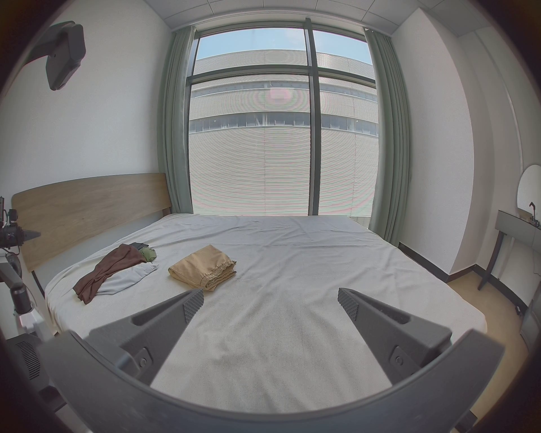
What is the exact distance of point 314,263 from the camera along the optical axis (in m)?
0.64

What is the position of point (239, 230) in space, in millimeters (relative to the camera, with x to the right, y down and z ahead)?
(-230, 99, 1063)

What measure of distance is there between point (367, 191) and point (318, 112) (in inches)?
39.10

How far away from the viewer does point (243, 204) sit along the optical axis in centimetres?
158.6

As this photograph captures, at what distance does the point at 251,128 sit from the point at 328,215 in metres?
1.22

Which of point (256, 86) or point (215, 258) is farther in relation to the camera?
point (256, 86)

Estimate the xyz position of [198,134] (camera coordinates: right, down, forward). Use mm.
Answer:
(-820, -933, 1425)

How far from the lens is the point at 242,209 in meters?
1.60

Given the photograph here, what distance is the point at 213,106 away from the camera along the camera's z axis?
4.404 feet

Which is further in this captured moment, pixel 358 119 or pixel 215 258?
pixel 358 119

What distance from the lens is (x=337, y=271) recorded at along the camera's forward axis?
0.58m

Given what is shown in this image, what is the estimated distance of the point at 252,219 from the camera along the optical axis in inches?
52.93

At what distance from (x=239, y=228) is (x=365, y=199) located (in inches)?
54.22

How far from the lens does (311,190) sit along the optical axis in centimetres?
150.1

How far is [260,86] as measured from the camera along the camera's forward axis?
4.185 feet

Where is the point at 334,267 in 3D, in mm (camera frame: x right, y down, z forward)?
(286, 227, 603)

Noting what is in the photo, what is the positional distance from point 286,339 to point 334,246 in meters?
0.61

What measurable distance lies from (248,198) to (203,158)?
2.260 feet

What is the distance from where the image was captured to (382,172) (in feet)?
4.19

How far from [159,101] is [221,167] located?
1.12 m

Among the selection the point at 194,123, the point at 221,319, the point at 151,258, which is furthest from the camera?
the point at 194,123

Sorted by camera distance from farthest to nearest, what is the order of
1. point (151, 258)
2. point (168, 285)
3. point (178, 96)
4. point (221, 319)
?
point (178, 96) → point (151, 258) → point (168, 285) → point (221, 319)

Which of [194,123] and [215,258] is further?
[194,123]
